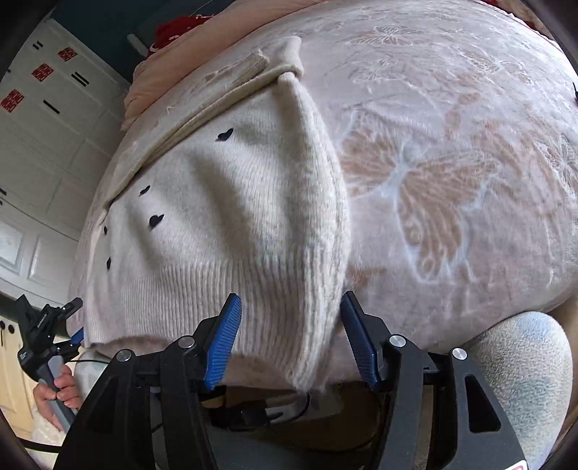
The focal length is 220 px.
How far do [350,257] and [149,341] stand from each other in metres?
0.190

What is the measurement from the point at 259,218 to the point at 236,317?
0.196 feet

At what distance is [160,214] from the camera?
20.8 centimetres

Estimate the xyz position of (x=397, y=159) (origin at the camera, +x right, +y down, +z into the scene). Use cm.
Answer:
(7.0, -5.5, 12.7)

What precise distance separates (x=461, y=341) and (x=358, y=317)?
67 mm

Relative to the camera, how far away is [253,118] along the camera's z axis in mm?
205

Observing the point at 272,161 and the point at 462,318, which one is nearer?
the point at 462,318

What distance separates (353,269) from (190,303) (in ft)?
0.373

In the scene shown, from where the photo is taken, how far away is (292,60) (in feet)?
0.717

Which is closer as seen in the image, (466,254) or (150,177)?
(466,254)

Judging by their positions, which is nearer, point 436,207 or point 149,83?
point 436,207

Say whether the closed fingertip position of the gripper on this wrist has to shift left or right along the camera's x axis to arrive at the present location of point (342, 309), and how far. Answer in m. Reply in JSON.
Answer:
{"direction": "right", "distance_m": 0.025}

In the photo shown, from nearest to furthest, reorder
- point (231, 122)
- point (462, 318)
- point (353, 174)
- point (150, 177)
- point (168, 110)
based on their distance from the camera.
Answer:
point (462, 318)
point (353, 174)
point (231, 122)
point (150, 177)
point (168, 110)

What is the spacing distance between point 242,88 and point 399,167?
9.16 inches

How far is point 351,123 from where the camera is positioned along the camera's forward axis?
6.19 inches

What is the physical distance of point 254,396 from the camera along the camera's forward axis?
0.292 meters

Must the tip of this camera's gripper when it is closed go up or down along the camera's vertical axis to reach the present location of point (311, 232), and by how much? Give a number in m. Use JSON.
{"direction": "up", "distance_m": 0.042}

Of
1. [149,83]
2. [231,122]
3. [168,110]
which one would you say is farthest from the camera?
[149,83]

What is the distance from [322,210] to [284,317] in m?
0.060

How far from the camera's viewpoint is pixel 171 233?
181 mm

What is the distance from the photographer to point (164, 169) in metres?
0.264

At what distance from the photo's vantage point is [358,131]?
5.93 inches

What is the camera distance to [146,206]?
23.7 cm

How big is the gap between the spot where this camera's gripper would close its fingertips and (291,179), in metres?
0.077

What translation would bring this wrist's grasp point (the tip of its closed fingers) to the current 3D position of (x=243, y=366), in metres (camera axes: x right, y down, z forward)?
(-0.032, 0.044, 0.000)

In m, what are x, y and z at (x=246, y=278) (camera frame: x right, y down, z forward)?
(-0.026, 0.020, 0.129)

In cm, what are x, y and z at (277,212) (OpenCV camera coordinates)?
(-0.8, -1.8, 13.1)
